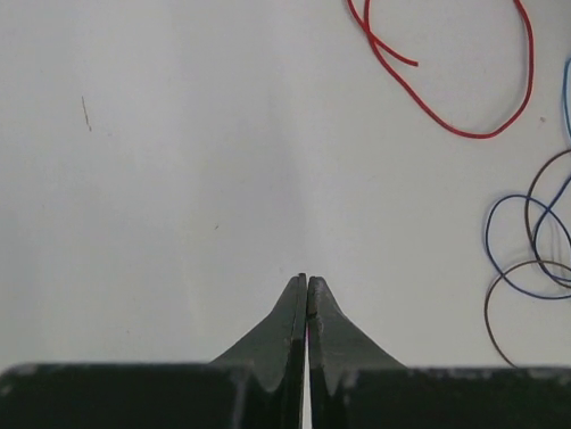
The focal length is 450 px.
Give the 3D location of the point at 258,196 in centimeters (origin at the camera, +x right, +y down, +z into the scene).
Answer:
(-1.9, -1.3, 32.3)

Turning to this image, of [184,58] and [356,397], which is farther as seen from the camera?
[184,58]

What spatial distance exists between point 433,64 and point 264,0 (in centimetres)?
13.3

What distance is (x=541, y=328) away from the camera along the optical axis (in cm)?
31.7

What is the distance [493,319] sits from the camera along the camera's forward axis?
31.8 cm

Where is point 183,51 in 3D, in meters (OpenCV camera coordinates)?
(-0.073, -0.117, 0.329)

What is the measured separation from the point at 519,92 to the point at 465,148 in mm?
60

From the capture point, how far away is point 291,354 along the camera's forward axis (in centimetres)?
8.3

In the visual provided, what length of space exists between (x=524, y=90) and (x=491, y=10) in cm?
6.5

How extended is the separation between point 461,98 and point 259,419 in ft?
1.08

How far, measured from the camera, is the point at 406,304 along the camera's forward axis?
1.046 ft

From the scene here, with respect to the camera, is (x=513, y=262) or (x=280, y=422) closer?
(x=280, y=422)

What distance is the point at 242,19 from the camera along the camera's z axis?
1.082 ft

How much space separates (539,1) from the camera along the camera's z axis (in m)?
0.33

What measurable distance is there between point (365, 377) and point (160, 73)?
0.33m

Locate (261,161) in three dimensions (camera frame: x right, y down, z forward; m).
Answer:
(-0.017, -0.038, 0.324)

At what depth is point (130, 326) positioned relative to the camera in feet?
1.05

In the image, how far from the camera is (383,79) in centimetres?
32.7

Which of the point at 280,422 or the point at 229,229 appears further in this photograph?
the point at 229,229

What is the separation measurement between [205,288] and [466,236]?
0.20 meters

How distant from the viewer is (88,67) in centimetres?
32.9
